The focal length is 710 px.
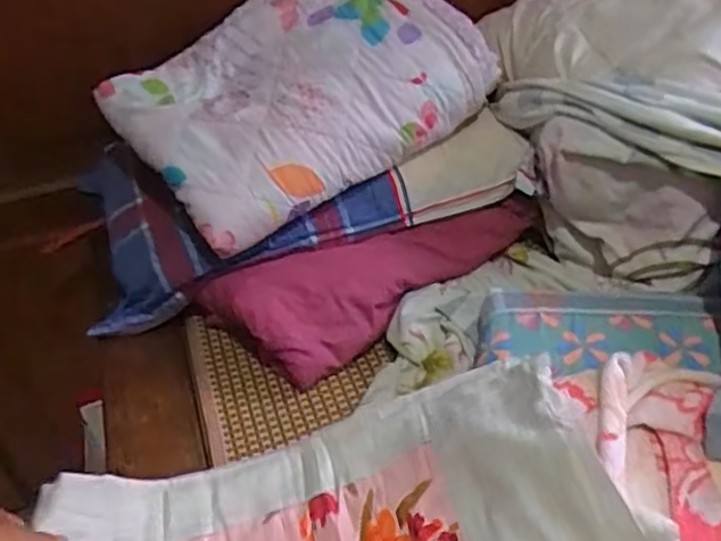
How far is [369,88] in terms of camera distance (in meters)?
0.93

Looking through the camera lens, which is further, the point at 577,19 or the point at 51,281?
the point at 51,281

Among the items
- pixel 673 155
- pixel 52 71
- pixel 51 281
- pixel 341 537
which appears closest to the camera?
pixel 341 537

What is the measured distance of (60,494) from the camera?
2.148ft

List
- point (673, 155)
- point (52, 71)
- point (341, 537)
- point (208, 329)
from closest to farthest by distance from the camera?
point (341, 537), point (673, 155), point (208, 329), point (52, 71)

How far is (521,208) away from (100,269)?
2.356 feet

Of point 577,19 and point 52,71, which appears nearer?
point 577,19

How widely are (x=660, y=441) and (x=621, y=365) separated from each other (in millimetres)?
75

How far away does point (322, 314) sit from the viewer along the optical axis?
34.22 inches

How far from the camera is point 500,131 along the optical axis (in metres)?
1.00

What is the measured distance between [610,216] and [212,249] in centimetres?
50.6

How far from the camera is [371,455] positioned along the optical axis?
0.71 m

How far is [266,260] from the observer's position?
91.4cm

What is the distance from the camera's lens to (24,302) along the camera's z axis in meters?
1.25

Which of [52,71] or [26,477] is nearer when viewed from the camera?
[52,71]

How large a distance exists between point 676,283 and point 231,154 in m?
0.56

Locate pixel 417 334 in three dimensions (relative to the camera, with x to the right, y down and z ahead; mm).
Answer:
(69, 78, 857)

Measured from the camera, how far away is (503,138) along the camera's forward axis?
999 millimetres

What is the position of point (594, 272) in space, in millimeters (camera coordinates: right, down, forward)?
(324, 2, 986)

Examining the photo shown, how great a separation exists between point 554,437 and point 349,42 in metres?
0.61

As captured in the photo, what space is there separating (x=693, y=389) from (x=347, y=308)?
0.39 meters

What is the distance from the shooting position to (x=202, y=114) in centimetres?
89.5

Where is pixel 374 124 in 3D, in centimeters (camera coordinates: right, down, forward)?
(1.9, -19.5, 95.4)
